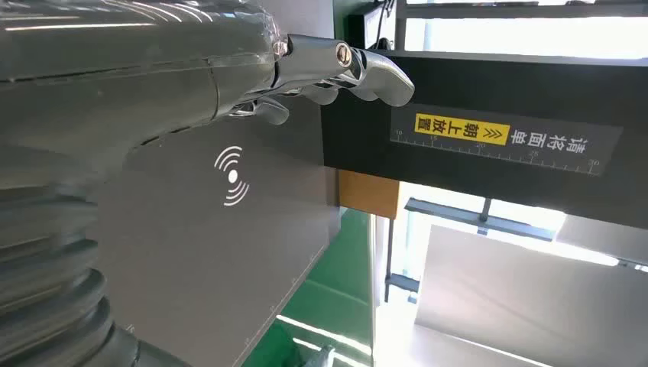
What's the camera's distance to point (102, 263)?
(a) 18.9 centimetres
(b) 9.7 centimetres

a

